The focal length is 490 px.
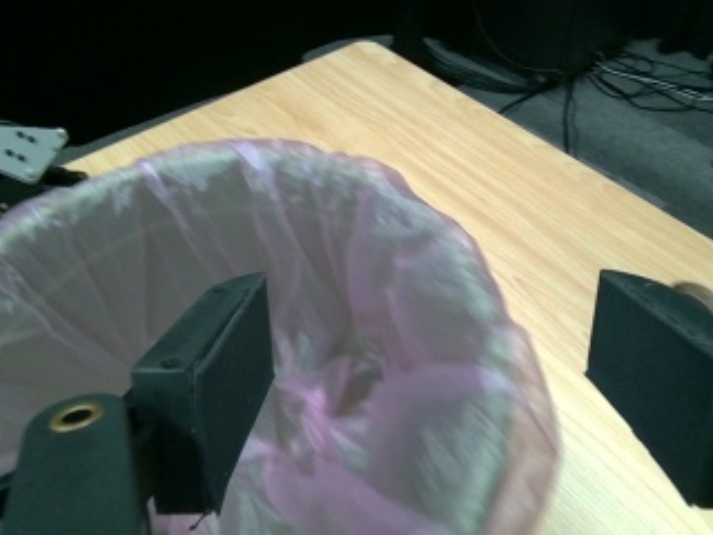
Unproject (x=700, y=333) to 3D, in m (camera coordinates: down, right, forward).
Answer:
(0.010, 0.053, 0.071)

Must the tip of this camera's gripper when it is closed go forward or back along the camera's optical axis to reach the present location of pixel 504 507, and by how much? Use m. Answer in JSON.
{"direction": "forward", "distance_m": 0.030}

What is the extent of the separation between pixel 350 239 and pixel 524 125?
1593 mm

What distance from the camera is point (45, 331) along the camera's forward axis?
8.94 inches

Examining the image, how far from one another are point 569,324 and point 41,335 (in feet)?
1.197

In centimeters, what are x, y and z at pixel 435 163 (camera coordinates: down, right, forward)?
(-11.4, 8.8, 52.8)

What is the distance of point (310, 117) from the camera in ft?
1.928

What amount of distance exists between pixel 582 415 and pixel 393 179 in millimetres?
250

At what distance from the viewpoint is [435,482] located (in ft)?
0.482

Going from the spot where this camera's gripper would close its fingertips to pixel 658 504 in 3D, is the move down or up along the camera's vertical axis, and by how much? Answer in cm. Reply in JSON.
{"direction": "down", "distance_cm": 15.3}

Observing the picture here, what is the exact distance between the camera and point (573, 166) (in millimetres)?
520

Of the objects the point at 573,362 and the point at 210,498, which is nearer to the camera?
the point at 210,498

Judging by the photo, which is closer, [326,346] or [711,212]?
[326,346]

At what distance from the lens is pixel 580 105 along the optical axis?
169.2 centimetres

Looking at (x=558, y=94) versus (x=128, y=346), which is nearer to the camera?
(x=128, y=346)

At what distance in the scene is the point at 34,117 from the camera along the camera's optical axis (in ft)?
4.262

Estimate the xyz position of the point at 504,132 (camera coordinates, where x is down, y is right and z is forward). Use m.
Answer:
(-0.159, 0.176, 0.560)

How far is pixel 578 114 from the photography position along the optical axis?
5.453 ft

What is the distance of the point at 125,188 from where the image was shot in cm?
22.9

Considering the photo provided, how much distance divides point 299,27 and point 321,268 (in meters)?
1.559

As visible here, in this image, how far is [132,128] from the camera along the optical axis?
147.8 centimetres

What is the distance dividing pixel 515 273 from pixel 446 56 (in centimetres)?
153.3

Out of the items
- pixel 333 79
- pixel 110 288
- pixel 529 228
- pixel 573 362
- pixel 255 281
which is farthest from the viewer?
pixel 333 79

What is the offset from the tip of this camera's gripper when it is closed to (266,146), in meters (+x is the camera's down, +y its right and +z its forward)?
(-0.065, -0.059, 0.123)

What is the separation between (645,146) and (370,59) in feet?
4.234

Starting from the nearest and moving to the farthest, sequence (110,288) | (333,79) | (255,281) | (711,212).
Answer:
1. (255,281)
2. (110,288)
3. (333,79)
4. (711,212)

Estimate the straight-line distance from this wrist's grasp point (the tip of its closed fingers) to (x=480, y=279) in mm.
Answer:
77
